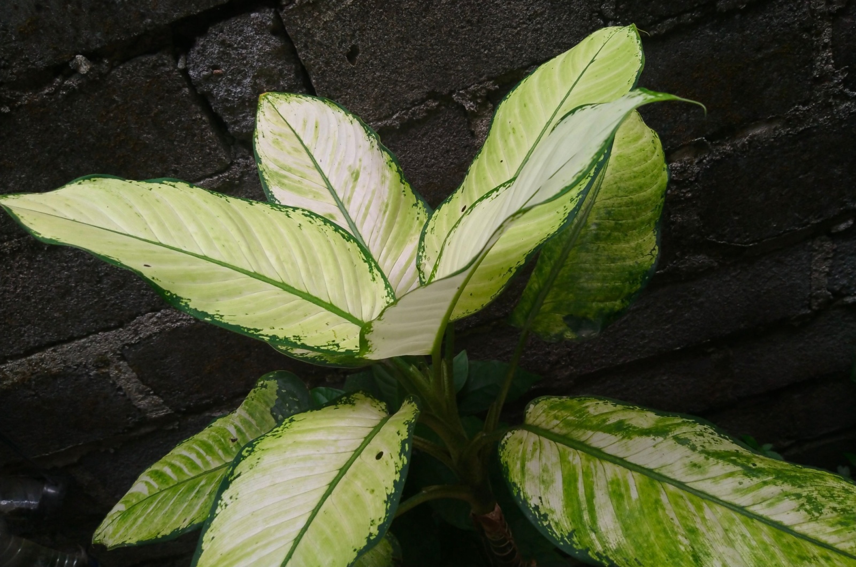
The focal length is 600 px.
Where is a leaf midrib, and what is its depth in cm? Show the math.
Pixel: (222, 265)
Endpoints: (9, 206), (364, 321)
Span in the image = √((364 − 9)² + (321 − 206)²) = 373 px
Actual span ≈ 27.4 cm
Distance = focal length × actual span / span in the image = 600 × 27.4 / 373 = 44.1 cm
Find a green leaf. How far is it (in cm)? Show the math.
Pixel: (502, 215)
Endpoints: (366, 356), (643, 89)
Span in the image = √((643 − 366)² + (356 − 89)²) = 385 px
Actual span ≈ 23.7 cm
Distance = focal length × actual span / span in the image = 600 × 23.7 / 385 = 36.9 cm
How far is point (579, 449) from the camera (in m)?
0.477
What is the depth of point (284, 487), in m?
0.413
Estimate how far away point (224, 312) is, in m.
0.416
